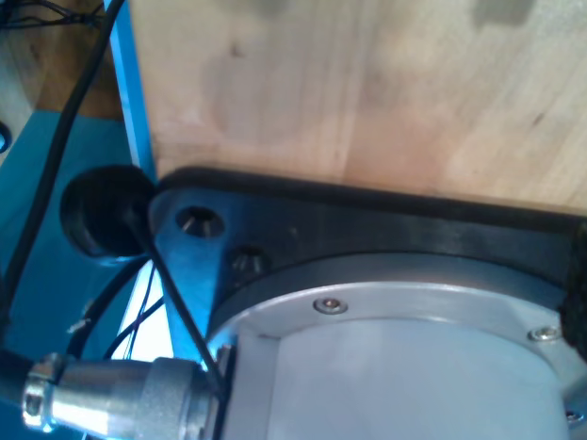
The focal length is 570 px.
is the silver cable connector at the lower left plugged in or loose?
plugged in
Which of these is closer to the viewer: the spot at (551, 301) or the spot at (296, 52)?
the spot at (296, 52)
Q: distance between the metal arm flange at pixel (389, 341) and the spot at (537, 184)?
4.8cm
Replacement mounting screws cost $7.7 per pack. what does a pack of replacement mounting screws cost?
$7.7
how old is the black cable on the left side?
can't tell from the photo
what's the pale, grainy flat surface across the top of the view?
a wooden surface
